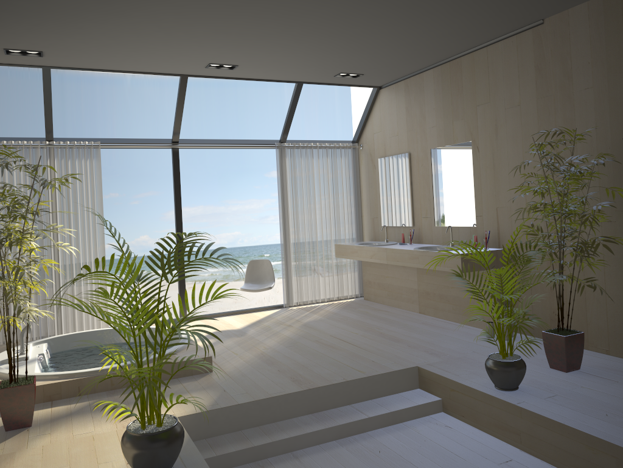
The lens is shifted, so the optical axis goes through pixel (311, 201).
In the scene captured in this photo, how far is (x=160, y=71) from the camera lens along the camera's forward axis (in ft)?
18.4

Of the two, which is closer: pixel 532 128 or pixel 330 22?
pixel 330 22

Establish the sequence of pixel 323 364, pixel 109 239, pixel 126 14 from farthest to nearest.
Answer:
pixel 109 239 → pixel 323 364 → pixel 126 14

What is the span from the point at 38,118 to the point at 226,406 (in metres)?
13.8

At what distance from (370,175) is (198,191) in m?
10.4

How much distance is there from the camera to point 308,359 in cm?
449

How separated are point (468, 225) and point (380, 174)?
5.47ft

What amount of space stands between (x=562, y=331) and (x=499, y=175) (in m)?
1.71

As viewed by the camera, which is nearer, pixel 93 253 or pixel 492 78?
pixel 492 78

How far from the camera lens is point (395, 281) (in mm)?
6506

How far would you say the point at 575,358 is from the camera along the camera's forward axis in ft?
12.5

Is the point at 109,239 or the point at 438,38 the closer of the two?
the point at 438,38

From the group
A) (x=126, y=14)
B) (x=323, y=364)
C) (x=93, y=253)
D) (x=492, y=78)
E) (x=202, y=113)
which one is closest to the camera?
(x=126, y=14)

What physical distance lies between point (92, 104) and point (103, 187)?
241 cm

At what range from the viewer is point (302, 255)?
22.8 feet

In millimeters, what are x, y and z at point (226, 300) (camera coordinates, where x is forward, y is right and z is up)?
(16782, -2664, -3064)

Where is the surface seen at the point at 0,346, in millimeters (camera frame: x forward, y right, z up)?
(4993, -2880, -1340)

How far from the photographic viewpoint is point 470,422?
11.9ft

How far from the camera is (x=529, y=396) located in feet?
11.1

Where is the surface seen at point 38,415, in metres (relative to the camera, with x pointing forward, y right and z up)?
(3.51, -1.78, -1.39)

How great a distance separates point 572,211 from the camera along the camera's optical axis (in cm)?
373

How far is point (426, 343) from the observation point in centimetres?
478

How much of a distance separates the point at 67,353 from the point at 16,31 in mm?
2861
